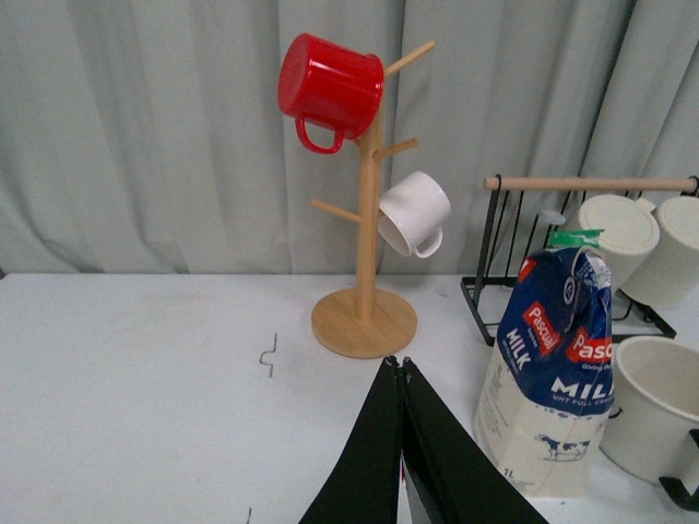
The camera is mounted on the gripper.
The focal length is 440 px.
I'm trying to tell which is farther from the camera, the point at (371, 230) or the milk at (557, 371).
The point at (371, 230) lies farther out.
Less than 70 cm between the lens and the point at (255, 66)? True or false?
true
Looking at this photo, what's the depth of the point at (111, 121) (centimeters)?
Roughly 47.6 cm from the viewpoint.
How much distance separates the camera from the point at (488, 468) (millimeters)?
67 mm.
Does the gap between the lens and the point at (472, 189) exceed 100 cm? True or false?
false
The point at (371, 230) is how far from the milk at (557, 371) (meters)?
Close to 0.234 m.
